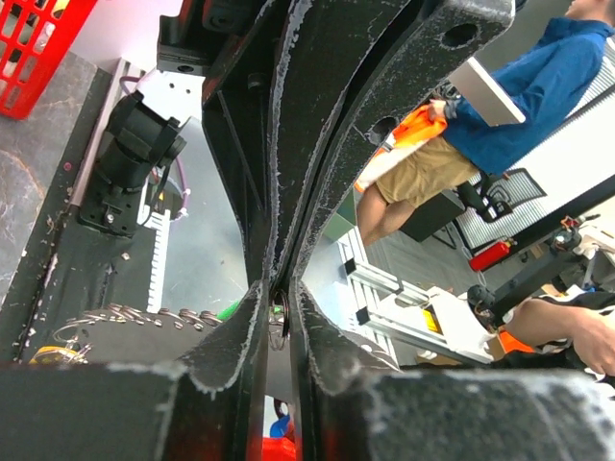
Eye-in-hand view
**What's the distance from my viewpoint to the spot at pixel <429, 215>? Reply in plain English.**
From the lens, the spot at pixel <429, 215> is about 336.8 cm away.

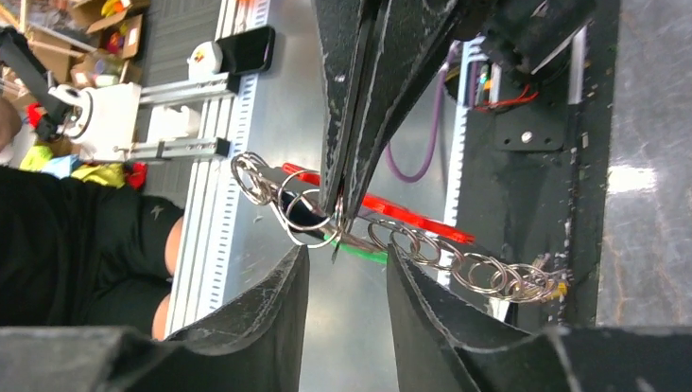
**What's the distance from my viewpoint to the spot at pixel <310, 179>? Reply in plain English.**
From the lens, the spot at pixel <310, 179> is about 16.9 cm away.

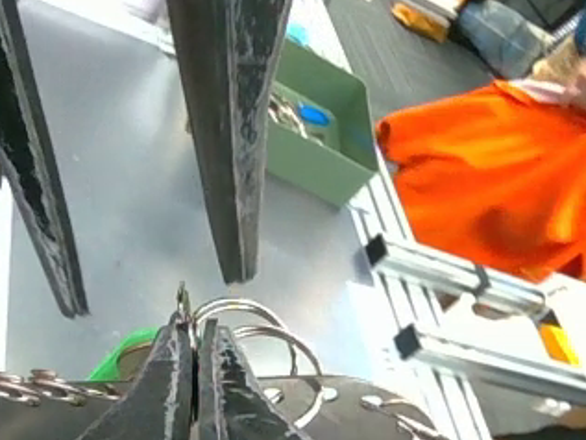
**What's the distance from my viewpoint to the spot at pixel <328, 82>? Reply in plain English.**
From the lens, the spot at pixel <328, 82> is about 97.1 cm away.

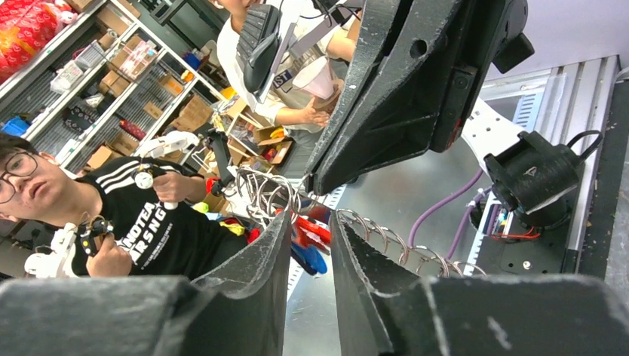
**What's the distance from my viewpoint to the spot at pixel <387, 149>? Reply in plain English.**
From the lens, the spot at pixel <387, 149> is about 18.6 cm away.

